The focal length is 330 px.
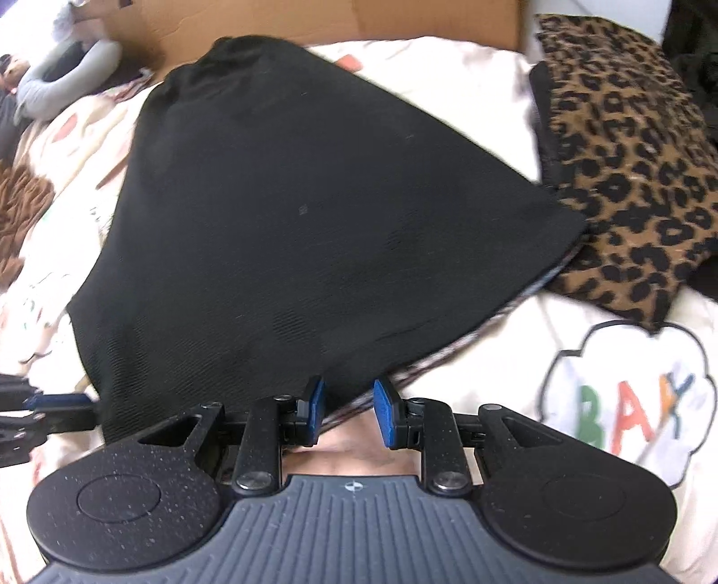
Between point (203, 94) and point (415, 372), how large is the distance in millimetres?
409

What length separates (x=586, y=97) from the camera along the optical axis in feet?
0.529

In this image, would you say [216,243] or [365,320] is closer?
[365,320]

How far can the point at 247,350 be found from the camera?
191mm

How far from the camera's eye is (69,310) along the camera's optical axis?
23.0 centimetres

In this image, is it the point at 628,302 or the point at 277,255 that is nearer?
the point at 628,302

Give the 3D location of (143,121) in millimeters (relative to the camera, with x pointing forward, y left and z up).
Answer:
(329, 284, 243)

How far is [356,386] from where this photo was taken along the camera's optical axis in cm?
17.2

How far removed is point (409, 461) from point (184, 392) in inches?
5.60

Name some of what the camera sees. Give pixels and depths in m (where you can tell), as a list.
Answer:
- bedspread (490, 367): 0.165 m
- garment (313, 202): 0.228 m
- folded leopard-print cloth (628, 179)

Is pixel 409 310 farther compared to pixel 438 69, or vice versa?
pixel 438 69

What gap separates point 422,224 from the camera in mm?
207

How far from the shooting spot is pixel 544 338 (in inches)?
6.42

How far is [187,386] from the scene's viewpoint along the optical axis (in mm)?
188

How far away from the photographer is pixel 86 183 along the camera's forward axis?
33.9 cm

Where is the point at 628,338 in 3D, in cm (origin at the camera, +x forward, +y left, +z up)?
(15.5, -17.2, -2.2)

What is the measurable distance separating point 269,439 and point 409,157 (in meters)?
0.223

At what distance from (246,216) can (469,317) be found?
172mm
